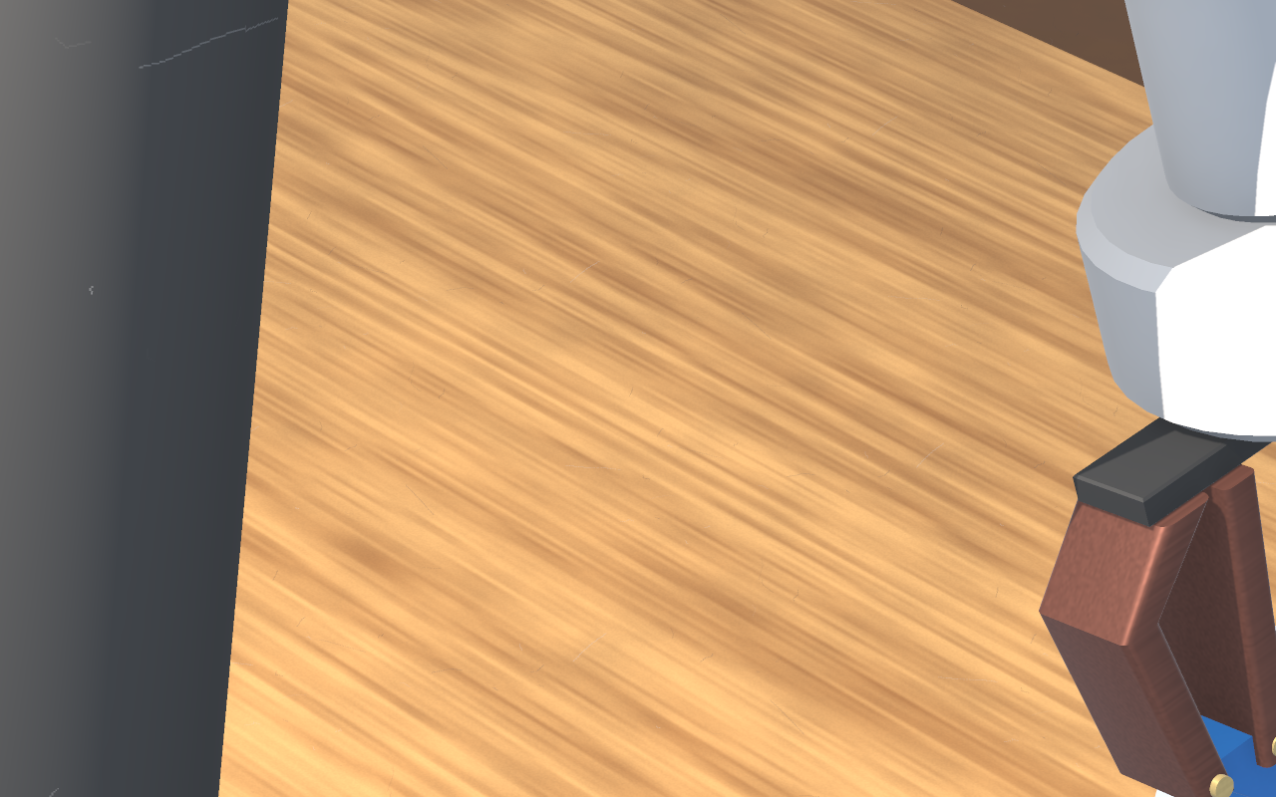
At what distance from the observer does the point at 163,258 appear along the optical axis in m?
0.65

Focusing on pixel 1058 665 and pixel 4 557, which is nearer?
pixel 4 557

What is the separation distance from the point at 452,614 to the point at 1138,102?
0.41m

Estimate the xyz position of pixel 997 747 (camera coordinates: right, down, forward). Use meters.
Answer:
(0.102, 0.099, 1.227)

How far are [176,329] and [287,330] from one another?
74.3 cm

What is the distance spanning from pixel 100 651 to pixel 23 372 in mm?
54

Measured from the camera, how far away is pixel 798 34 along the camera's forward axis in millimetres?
1595

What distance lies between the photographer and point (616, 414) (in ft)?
4.49

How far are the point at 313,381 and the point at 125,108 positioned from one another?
0.74 metres

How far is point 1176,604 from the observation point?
780 millimetres

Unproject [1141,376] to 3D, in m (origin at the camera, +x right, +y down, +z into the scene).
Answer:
(0.089, -0.004, 0.762)

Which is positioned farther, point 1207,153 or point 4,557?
point 1207,153

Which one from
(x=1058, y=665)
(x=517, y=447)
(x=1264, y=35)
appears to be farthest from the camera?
(x=517, y=447)

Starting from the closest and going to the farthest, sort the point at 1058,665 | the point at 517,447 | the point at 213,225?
1. the point at 213,225
2. the point at 1058,665
3. the point at 517,447

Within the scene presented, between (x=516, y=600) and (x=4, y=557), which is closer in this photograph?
(x=4, y=557)

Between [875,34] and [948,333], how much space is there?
21.2 centimetres

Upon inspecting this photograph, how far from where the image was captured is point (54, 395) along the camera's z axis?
659mm

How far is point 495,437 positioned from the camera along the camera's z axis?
1.35 meters

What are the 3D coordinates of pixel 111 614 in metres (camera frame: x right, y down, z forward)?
(-0.083, 0.034, 0.684)

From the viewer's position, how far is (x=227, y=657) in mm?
715

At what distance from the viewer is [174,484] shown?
0.68 meters

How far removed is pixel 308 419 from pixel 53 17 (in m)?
0.73

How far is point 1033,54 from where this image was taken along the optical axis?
158.9 centimetres
